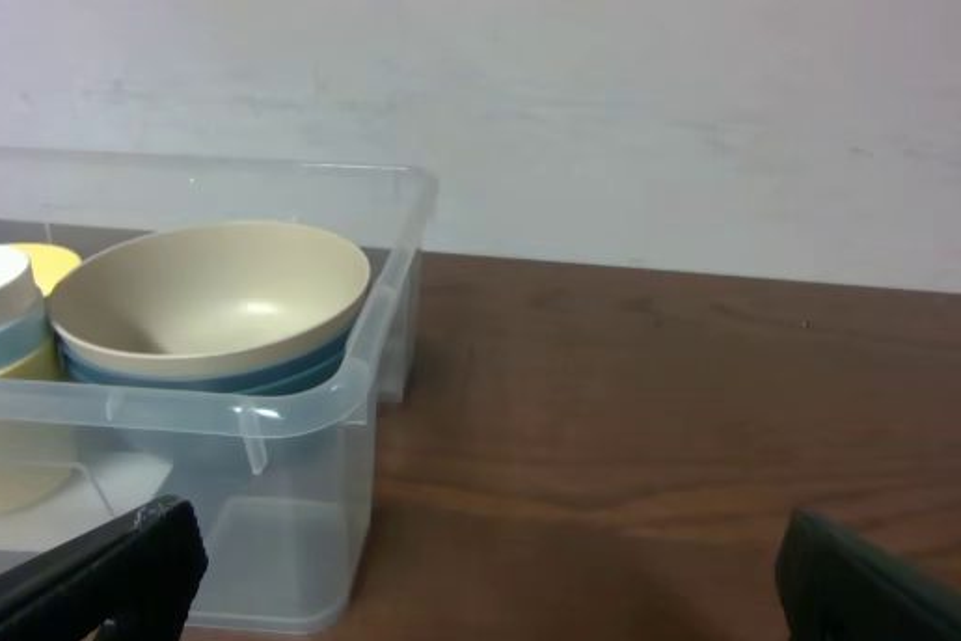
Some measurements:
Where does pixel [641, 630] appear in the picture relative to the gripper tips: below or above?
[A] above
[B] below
[B]
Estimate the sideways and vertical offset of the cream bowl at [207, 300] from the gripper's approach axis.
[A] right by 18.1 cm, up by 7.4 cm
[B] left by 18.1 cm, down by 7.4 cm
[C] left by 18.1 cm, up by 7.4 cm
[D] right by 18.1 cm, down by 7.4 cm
[B]
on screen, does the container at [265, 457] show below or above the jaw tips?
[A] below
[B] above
[B]
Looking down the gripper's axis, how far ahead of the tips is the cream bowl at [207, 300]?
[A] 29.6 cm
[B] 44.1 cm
[A]
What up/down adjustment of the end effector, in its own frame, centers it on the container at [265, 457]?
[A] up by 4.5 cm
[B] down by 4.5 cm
[B]
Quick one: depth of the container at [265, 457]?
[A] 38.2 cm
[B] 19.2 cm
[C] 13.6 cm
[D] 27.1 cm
[B]
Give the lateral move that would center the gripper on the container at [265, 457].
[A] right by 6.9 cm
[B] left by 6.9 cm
[B]
